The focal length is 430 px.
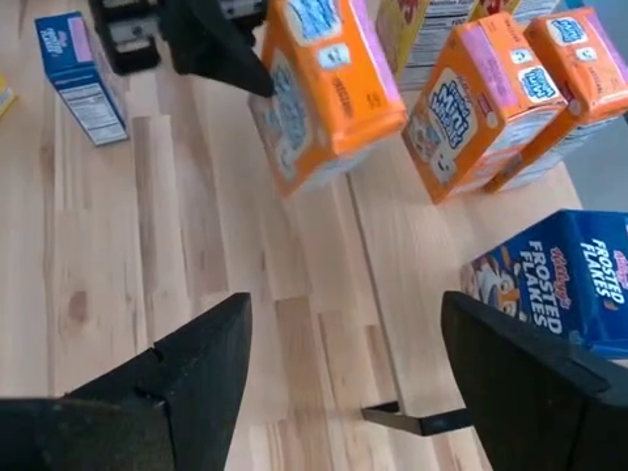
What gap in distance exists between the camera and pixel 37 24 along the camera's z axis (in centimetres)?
39.6

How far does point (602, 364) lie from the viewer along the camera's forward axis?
68 millimetres

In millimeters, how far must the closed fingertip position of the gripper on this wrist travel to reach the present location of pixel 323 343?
351

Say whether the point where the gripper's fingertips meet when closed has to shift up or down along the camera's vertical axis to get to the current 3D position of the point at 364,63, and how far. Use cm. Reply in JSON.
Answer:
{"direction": "up", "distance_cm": 9.1}

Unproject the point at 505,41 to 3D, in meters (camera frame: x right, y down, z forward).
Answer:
(0.114, -0.116, 0.251)

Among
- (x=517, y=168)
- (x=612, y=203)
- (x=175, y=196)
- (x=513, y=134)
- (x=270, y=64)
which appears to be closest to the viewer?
(x=270, y=64)

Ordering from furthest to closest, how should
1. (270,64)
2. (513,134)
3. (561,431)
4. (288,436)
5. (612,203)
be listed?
(612,203)
(288,436)
(513,134)
(270,64)
(561,431)

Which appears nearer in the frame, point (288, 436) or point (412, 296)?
point (412, 296)

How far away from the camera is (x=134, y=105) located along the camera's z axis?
1.700 ft

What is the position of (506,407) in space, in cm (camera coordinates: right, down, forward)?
(3.5, 3.1, 7.7)

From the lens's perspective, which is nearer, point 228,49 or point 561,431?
point 561,431

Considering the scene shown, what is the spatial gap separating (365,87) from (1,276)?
1.443ft

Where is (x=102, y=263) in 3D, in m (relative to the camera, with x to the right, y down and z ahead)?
(-0.225, 0.030, 0.449)

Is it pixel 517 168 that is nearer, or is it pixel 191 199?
pixel 517 168

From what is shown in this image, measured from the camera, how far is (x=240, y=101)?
1.765ft

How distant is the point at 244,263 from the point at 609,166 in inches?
65.24

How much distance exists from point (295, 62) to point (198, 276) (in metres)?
0.317

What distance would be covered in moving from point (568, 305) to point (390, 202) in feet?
0.533

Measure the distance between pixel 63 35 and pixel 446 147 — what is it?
0.365 metres

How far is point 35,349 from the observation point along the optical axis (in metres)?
0.412

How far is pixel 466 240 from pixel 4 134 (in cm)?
51.7

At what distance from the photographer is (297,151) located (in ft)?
0.758

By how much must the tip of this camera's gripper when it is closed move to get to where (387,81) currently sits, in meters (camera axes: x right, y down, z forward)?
(0.021, -0.084, 0.071)

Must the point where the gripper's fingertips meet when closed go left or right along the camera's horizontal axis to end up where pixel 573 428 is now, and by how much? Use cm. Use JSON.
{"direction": "right", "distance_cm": 2.7}

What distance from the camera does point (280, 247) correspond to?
1.568 feet

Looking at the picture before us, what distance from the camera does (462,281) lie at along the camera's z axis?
32.6 cm

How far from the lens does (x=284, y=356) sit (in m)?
0.438
